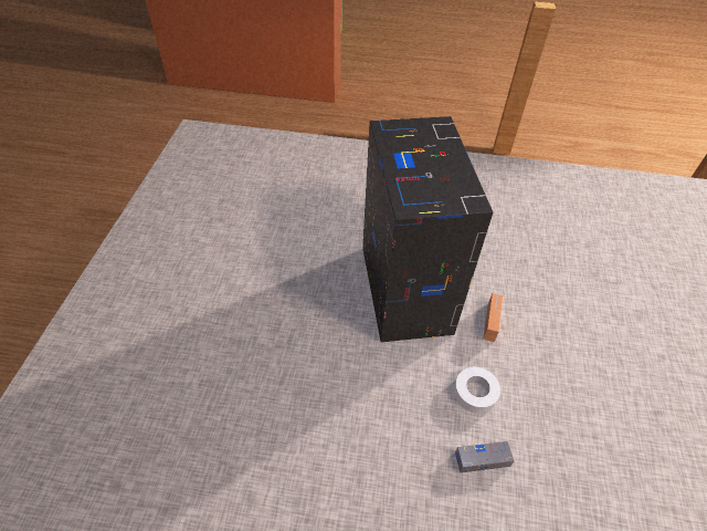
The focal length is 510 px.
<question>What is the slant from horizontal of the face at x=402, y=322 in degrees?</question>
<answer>90</answer>
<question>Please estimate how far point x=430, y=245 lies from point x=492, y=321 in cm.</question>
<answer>21</answer>
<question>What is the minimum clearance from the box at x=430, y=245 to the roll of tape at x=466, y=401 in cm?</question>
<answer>7</answer>
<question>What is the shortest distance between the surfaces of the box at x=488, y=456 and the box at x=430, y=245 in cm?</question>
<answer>17</answer>
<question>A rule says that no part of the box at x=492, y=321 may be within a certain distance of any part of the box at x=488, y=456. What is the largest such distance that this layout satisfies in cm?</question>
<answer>16</answer>
